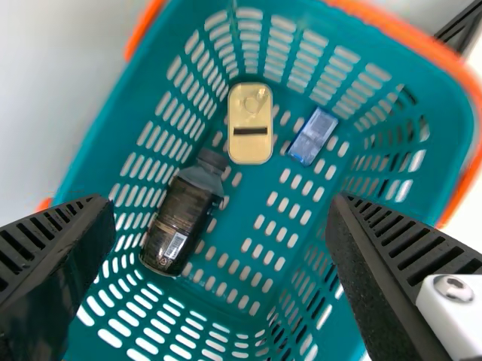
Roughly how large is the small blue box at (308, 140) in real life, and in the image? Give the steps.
Real span ≈ 7.4 cm
Opposite edges: (297, 159), (327, 113)
Apparent span = sqrt((327 - 297)^2 + (159 - 113)^2) = 55 px
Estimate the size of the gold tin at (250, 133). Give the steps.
Real span ≈ 10.3 cm
Opposite edges: (250, 83), (250, 163)
Apparent span = 163 - 83 = 80 px
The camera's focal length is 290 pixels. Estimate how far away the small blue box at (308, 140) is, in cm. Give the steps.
Distance from the camera = focal length * real span / apparent span = 290 * 7.4 / 55 = 39.0 cm
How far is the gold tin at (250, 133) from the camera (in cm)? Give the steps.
Distance from the camera = focal length * real span / apparent span = 290 * 10.3 / 80 = 37.3 cm
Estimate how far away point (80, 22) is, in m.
0.31
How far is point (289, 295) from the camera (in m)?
0.36
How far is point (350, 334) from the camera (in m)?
0.22
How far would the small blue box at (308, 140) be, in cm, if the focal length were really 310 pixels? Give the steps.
Distance from the camera = focal length * real span / apparent span = 310 * 7.4 / 55 = 41.7 cm
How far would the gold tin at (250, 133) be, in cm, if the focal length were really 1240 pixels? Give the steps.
Distance from the camera = focal length * real span / apparent span = 1240 * 10.3 / 80 = 159.7 cm
